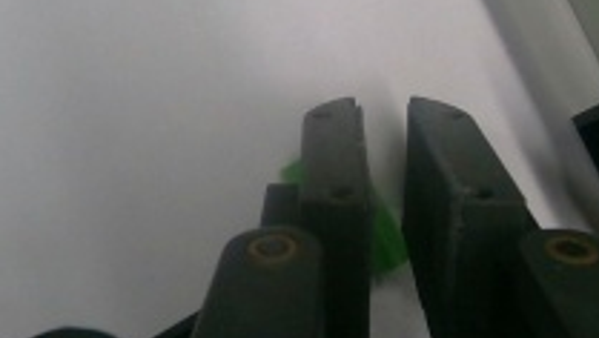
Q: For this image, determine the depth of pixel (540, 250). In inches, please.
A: 2.7 inches
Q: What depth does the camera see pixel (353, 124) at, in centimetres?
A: 9.3 centimetres
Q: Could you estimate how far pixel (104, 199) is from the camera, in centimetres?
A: 12.2 centimetres
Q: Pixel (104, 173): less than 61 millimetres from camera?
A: No
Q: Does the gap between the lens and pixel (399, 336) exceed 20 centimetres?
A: No
